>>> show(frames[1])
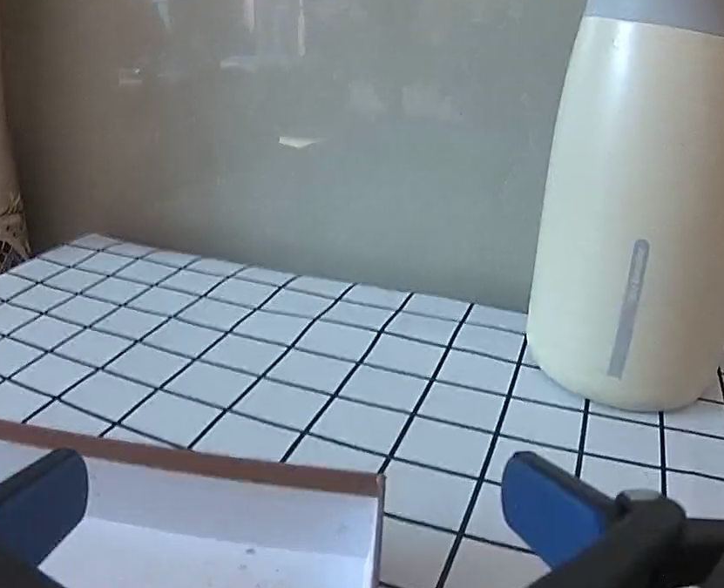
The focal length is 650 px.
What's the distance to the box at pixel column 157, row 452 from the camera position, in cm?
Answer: 24.4 cm.
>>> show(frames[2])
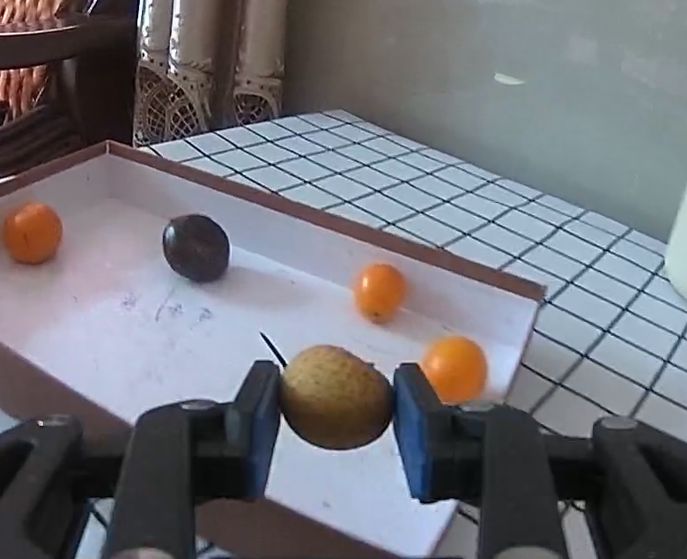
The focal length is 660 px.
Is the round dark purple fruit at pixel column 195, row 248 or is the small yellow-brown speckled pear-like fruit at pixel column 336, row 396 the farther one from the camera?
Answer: The round dark purple fruit.
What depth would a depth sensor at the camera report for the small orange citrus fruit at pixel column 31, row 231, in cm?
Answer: 37.9 cm.
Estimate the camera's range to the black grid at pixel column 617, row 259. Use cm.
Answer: 51.9 cm.
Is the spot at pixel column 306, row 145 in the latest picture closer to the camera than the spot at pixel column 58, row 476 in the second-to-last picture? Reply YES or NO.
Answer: NO.
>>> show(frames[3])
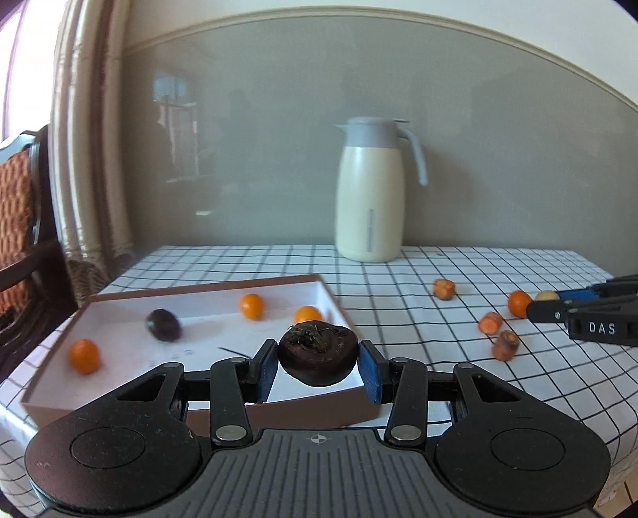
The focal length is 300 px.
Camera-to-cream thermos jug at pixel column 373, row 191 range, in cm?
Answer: 51.3 cm.
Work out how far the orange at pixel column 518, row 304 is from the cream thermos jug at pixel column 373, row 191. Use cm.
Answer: 31.1 cm.
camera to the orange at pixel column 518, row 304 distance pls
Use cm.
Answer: 36.0 cm.
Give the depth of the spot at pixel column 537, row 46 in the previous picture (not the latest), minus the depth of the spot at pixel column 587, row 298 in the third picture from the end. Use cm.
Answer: 26.4 cm.
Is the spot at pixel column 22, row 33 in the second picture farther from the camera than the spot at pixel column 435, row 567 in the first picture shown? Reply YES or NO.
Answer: YES.
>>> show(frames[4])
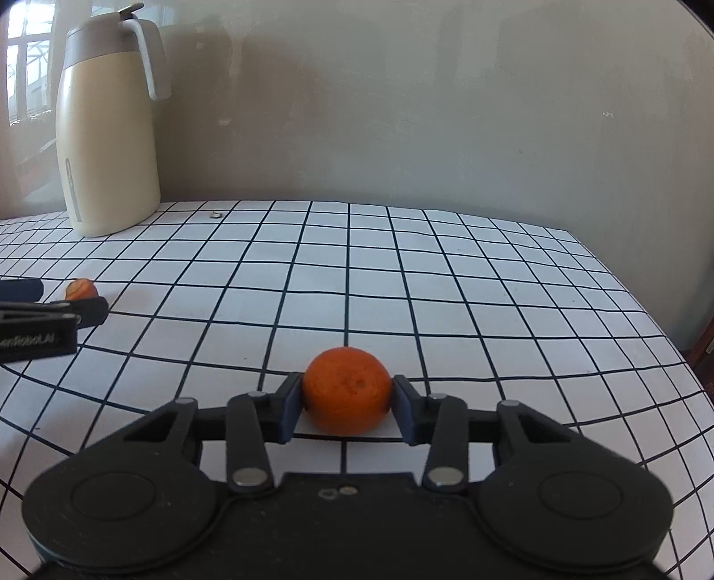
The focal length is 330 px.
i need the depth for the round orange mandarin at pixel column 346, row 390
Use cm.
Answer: 12.5 cm.
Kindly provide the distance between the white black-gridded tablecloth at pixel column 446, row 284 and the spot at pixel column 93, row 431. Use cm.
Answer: 28.2 cm.
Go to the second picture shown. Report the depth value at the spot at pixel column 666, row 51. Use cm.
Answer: 52.8 cm.
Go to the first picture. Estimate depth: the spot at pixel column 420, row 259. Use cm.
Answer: 52.0 cm.
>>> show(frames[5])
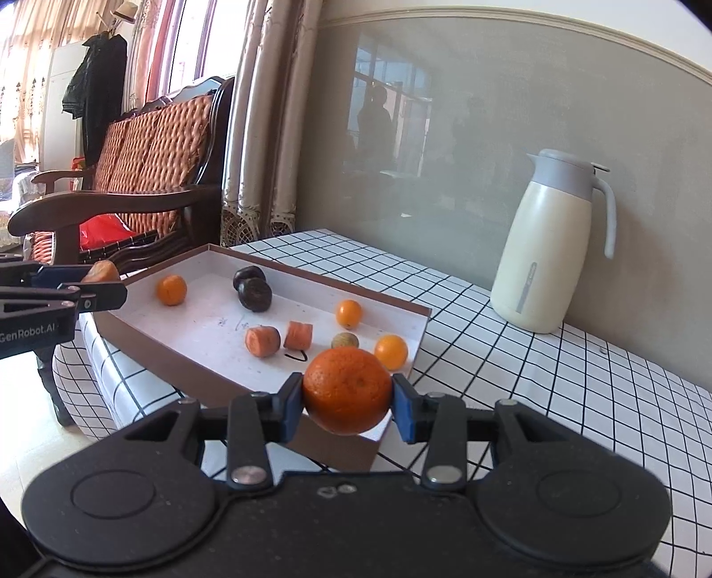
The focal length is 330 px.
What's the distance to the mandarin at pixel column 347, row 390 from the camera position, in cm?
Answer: 12.3 cm.
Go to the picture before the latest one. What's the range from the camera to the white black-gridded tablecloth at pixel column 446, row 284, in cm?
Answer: 27.7 cm.
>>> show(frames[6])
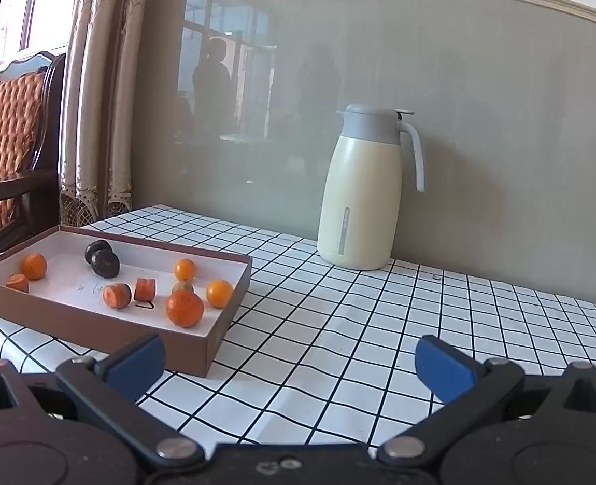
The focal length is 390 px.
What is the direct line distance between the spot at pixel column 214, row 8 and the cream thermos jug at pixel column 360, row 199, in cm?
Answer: 58.3 cm.
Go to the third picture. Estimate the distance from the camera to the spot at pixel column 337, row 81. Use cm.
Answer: 54.9 cm.
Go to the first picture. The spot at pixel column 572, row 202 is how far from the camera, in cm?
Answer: 34.9 cm.
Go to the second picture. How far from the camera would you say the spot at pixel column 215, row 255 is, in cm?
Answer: 39.9 cm.
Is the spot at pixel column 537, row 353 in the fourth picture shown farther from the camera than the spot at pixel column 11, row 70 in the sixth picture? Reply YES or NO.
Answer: NO.
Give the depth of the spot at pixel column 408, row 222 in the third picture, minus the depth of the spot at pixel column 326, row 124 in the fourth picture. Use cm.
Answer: 29.4 cm.
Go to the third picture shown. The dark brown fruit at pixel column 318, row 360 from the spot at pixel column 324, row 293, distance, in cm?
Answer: 24.3 cm.
